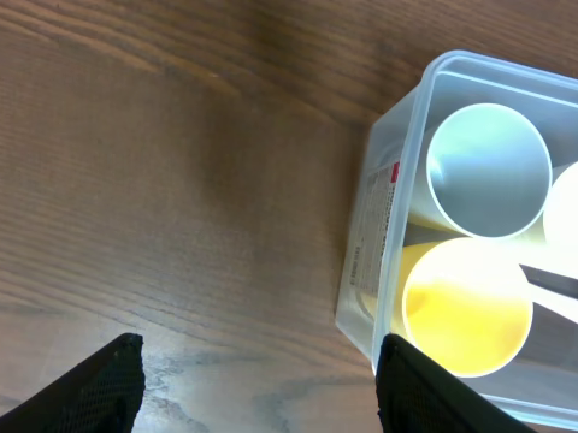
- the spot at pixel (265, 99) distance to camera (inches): 11.5
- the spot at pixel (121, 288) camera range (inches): 10.4
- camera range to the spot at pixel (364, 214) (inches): 10.8
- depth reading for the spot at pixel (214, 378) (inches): 10.9
